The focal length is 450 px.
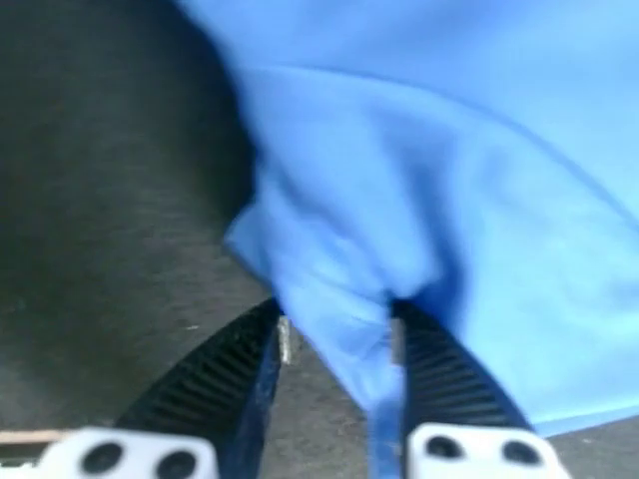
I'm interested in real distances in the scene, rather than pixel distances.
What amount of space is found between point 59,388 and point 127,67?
0.119m

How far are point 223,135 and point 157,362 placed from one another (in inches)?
3.19

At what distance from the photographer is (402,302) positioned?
0.122m

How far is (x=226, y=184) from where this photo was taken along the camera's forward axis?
108mm

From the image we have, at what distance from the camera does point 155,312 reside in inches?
5.19

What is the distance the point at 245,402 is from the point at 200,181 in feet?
0.167

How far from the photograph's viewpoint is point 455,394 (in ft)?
0.297

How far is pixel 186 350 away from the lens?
140 mm

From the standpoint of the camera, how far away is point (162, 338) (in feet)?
0.451

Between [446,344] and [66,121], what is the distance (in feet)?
0.329

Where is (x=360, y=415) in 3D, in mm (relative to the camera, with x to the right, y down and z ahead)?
(15, 61, 151)

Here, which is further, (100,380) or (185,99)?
(100,380)

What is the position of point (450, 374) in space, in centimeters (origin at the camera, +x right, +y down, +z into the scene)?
(2.9, 3.0, 9.6)

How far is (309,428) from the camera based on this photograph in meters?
0.155

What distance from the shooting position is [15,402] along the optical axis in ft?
0.543

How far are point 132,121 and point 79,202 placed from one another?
0.029 metres

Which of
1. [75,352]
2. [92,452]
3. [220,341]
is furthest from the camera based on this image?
[75,352]

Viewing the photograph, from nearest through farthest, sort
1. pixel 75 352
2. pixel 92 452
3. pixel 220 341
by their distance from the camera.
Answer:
pixel 92 452, pixel 220 341, pixel 75 352

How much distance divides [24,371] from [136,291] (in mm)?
63

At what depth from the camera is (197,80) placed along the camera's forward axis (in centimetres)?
9.5

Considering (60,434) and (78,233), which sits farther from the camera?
(60,434)

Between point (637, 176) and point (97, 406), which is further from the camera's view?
point (97, 406)

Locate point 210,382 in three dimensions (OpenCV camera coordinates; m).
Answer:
(-0.022, 0.031, 0.094)
